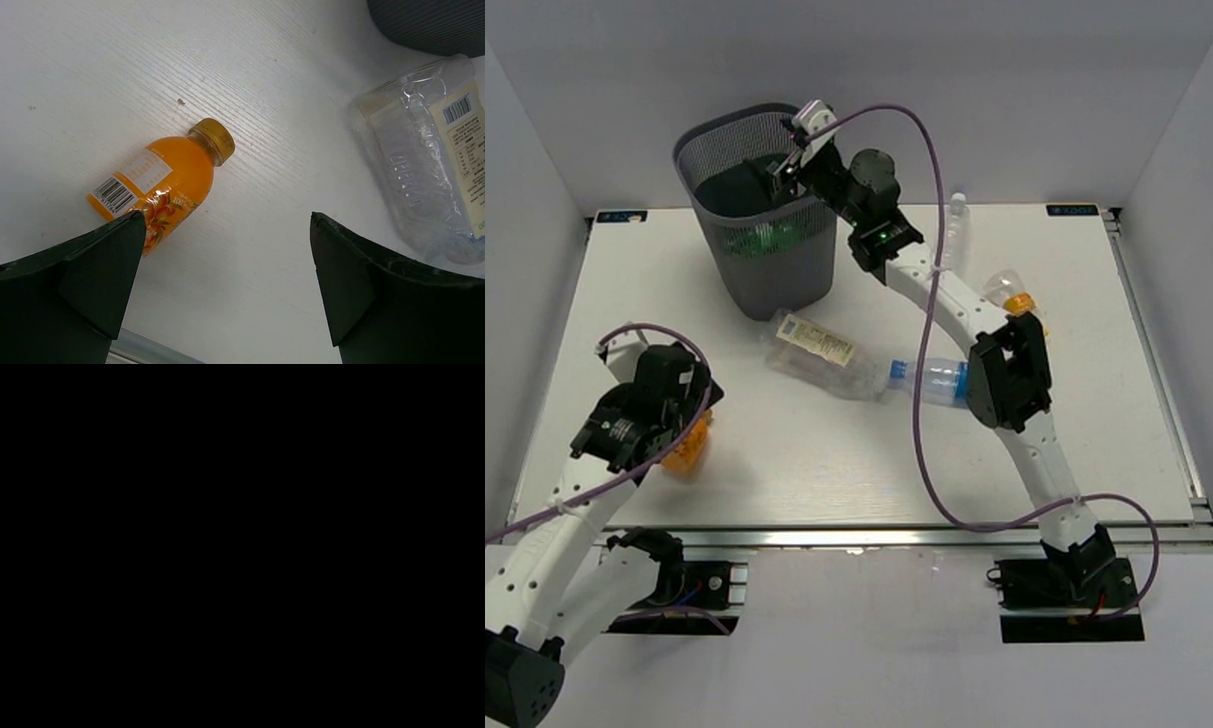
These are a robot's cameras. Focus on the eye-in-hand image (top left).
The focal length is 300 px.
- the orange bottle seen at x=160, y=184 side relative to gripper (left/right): Left
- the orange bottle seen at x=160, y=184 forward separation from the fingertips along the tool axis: 0.049 meters
